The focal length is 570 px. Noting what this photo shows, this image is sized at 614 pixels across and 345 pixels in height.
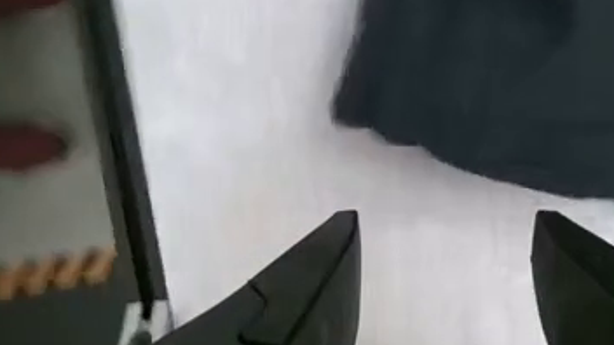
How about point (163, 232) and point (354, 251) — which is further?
point (163, 232)

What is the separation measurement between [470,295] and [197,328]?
0.174 m

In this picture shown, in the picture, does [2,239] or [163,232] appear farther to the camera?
[2,239]

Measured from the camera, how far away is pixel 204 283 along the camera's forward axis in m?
0.238

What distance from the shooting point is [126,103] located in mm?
237

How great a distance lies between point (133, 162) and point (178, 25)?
5.8cm

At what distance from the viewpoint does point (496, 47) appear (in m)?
0.204

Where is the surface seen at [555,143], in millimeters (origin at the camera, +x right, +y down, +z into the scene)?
(95, -11, 204)

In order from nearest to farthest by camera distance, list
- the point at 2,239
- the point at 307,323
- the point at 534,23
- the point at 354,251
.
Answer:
the point at 307,323
the point at 354,251
the point at 534,23
the point at 2,239

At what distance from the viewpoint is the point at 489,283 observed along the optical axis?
21.7cm

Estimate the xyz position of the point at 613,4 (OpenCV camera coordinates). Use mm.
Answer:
(113, -62, 192)

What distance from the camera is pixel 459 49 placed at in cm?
20.7

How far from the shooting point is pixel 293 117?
0.737 feet

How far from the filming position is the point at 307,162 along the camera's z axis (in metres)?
0.226

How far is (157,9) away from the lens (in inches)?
9.07

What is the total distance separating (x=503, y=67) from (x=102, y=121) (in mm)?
160

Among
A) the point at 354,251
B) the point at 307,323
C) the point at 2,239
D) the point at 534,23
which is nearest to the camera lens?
the point at 307,323

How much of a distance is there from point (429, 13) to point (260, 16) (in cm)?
6.6

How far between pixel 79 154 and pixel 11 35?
9.56 inches

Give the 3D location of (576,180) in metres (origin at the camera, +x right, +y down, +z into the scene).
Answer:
(0.103, 0.003, 0.204)

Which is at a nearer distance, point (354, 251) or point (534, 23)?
point (354, 251)

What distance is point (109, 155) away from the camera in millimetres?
241

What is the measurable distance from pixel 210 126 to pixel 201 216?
0.120ft
